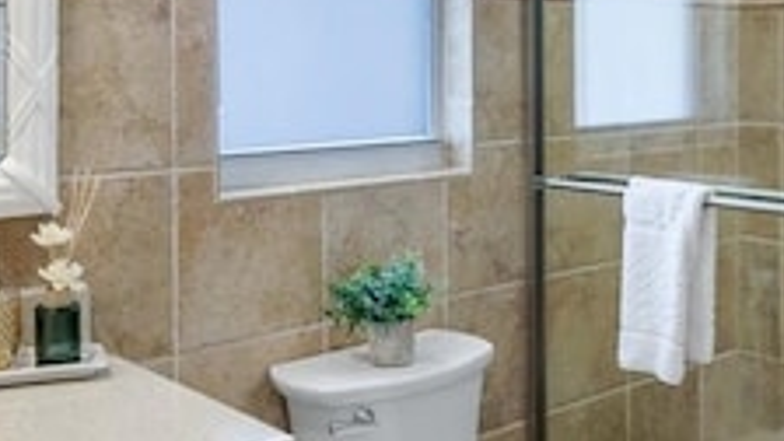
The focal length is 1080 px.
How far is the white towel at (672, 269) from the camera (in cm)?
206.4
